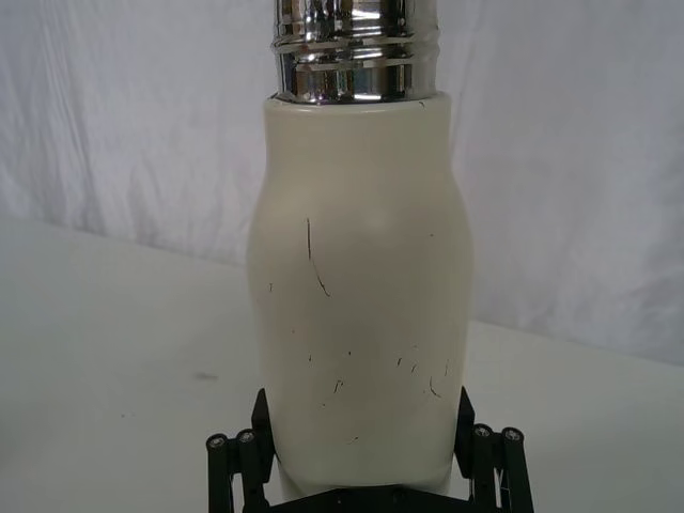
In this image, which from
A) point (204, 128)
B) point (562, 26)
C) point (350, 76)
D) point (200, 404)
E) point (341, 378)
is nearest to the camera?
point (350, 76)

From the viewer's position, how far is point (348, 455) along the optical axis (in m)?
0.131

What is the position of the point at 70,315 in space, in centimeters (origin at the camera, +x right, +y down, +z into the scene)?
(-25.5, 4.9, 38.7)

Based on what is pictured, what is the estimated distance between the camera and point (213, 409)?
0.938 ft

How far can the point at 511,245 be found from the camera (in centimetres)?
41.4

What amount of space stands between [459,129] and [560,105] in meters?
0.085

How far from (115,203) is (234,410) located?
0.454 meters

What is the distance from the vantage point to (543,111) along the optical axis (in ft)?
1.171

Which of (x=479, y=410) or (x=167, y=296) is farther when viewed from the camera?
(x=167, y=296)

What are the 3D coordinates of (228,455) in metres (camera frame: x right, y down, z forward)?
(-0.040, 0.066, 0.143)

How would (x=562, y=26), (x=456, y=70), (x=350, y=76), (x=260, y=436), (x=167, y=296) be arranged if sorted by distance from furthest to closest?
(x=167, y=296) > (x=456, y=70) > (x=562, y=26) > (x=260, y=436) > (x=350, y=76)

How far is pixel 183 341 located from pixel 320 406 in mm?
266

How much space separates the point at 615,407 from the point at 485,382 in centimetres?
8.8

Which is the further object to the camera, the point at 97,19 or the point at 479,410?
the point at 97,19

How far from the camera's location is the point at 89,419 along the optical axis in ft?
0.906

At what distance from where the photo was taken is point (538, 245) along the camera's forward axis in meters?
0.405

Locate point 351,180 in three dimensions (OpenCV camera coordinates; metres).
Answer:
(0.001, -0.020, 0.099)

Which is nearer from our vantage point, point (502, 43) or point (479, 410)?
point (479, 410)

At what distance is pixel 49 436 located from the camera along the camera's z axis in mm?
263

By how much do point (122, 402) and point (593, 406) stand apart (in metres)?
0.331

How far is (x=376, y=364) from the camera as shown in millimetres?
116

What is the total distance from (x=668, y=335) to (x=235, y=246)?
1.587ft

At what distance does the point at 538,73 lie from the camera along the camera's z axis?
1.137 feet
